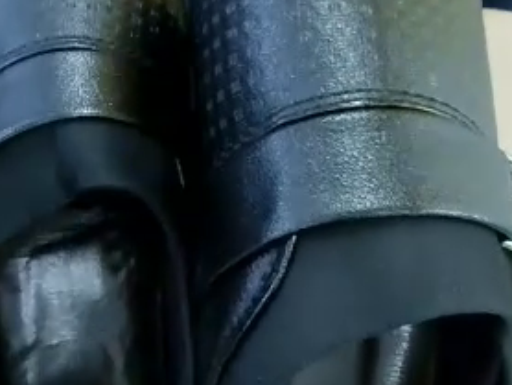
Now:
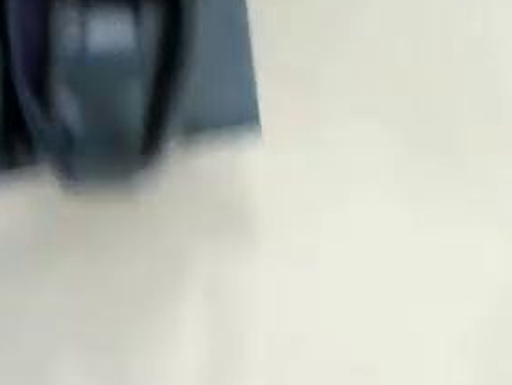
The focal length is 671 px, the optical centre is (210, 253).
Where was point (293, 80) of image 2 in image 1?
hidden
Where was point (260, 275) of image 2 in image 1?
out of view
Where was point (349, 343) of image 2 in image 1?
out of view
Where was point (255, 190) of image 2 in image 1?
out of view
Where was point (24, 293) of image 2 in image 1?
out of view
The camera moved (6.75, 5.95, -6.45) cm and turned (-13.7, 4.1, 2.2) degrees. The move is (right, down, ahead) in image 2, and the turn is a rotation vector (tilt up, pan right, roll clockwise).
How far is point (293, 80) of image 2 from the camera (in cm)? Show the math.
Same point in image 1: hidden, so can't triangulate
Depth by eye ≈ 41.5 cm
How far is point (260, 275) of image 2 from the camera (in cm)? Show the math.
Same point in image 1: out of view, so can't triangulate
Depth by eye ≈ 42.7 cm
